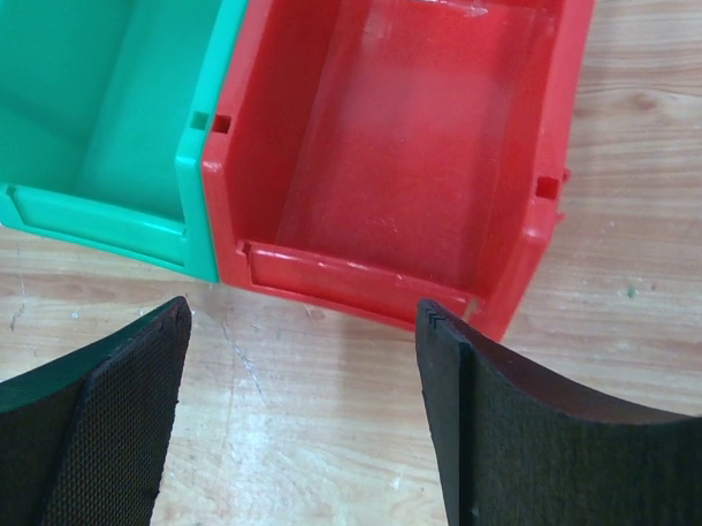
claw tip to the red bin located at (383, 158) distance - 12.0cm
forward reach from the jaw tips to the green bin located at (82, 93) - 15.4cm
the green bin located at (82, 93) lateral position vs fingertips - 12.5cm left
